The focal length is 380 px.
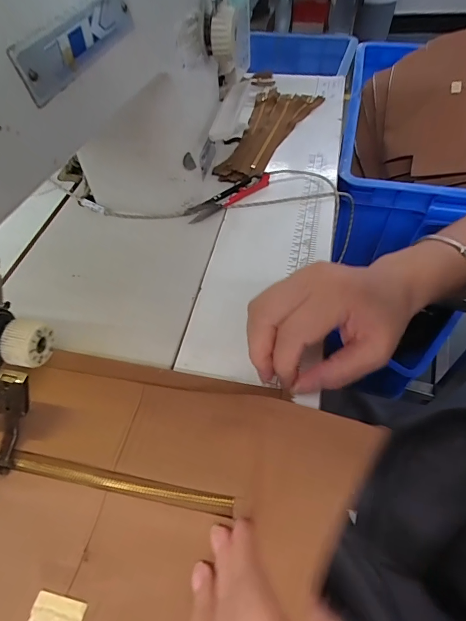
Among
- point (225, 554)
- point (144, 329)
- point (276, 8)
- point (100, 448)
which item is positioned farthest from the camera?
point (276, 8)

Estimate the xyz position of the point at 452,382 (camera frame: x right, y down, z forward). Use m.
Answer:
(0.497, 0.162, 0.854)

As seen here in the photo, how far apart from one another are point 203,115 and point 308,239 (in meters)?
0.165

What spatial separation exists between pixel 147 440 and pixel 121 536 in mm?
55

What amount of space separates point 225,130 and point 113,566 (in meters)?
0.351

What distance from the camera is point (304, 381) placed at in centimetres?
23.9

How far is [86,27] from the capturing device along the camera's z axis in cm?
19.5

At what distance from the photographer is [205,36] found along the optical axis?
34.1 centimetres

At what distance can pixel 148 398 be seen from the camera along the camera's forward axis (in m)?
0.266

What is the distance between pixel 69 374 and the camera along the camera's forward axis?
0.930 feet

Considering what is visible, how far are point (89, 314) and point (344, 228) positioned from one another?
16.01 inches

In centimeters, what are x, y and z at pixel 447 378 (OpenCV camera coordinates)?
(48.3, 15.4, 85.0)

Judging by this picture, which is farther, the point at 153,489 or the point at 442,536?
the point at 442,536

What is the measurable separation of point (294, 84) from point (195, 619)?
2.170 feet

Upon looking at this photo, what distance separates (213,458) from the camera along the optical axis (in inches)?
9.42

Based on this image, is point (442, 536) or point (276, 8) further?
point (276, 8)

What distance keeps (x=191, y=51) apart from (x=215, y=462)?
332 millimetres

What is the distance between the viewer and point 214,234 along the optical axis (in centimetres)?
37.8

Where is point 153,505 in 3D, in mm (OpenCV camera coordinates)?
(-48, 119, 230)

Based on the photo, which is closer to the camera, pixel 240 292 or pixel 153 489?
pixel 153 489

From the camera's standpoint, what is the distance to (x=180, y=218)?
0.392m

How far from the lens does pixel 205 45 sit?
1.135ft

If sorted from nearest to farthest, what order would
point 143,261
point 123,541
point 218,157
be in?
point 123,541, point 143,261, point 218,157
